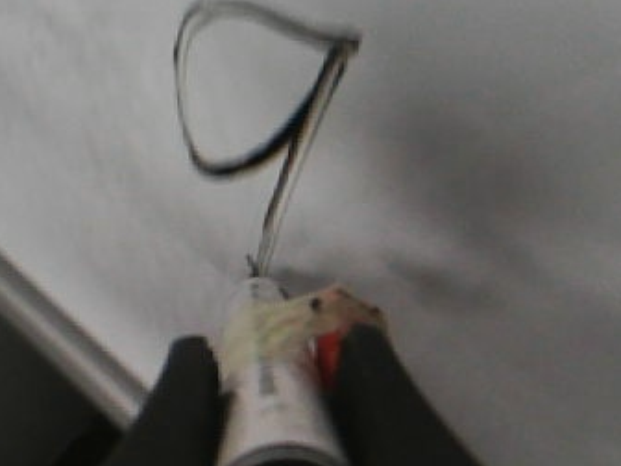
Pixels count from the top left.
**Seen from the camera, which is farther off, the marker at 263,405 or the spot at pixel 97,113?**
The spot at pixel 97,113 is farther.

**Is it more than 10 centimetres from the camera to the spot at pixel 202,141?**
yes

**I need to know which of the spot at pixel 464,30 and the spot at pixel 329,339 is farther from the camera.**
The spot at pixel 464,30 sits farther back.

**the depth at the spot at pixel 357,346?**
Close to 10.1 centimetres.

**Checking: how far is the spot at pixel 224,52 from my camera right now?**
I'd say 18.7 centimetres.

